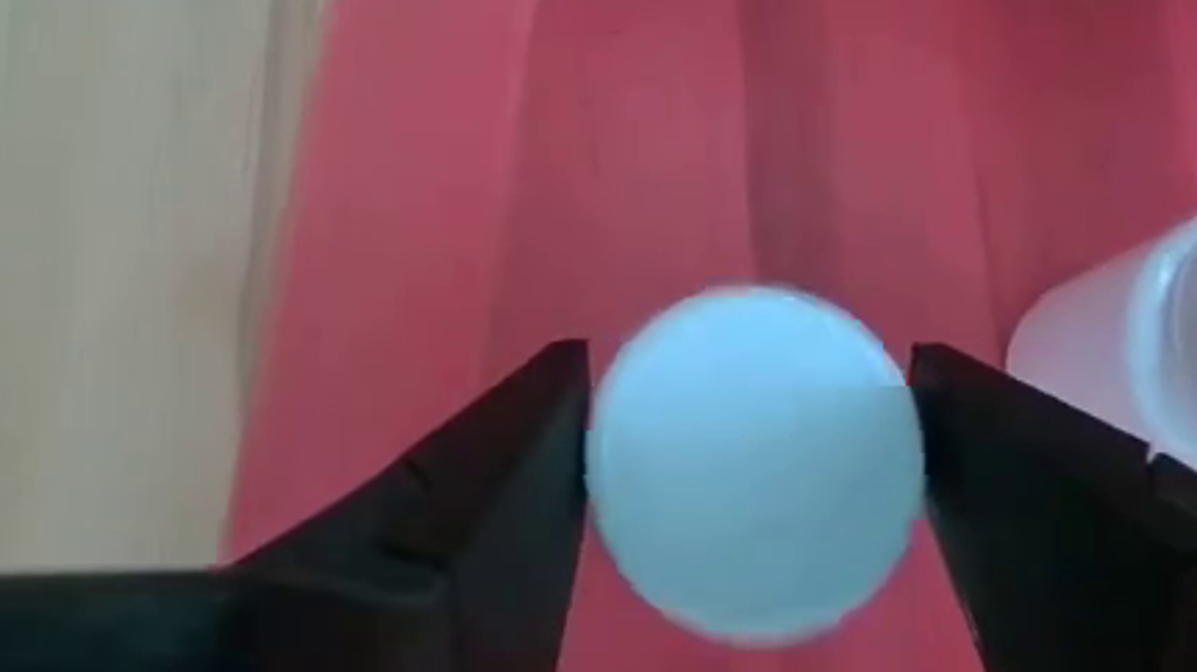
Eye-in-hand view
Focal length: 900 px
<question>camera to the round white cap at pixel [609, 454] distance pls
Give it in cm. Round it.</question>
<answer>9</answer>
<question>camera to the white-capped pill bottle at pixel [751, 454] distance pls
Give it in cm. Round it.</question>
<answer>10</answer>
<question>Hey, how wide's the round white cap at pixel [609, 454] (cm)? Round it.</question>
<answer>4</answer>
